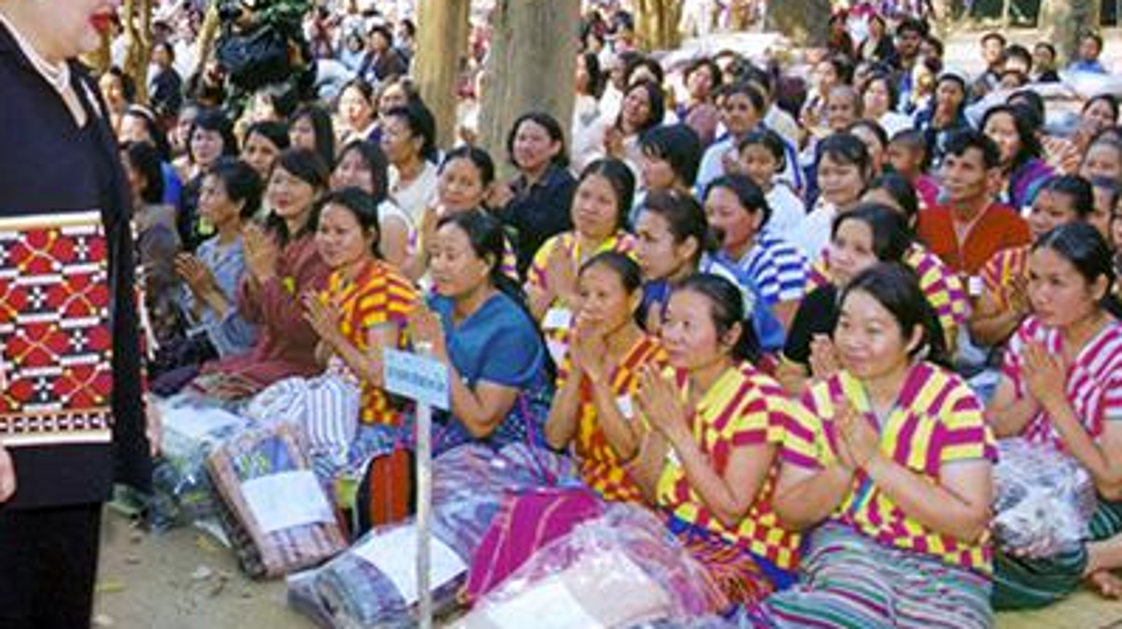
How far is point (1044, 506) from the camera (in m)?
4.12
